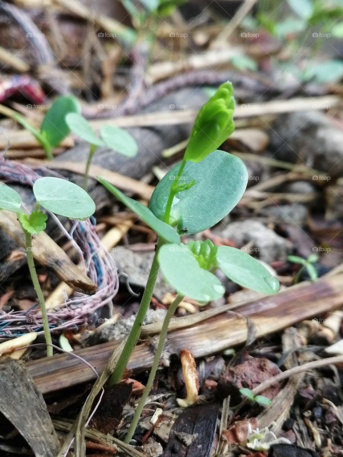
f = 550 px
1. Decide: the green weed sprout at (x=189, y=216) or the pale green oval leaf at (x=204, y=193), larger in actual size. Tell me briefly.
The green weed sprout comes out bigger.
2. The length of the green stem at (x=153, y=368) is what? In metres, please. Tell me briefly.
Maybe 0.025m.
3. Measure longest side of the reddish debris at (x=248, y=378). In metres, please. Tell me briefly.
About 0.012m.
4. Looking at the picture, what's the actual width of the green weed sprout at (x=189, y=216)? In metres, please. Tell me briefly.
Roughly 0.030m.
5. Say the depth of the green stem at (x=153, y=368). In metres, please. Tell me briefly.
Somewhere near 0.090m.
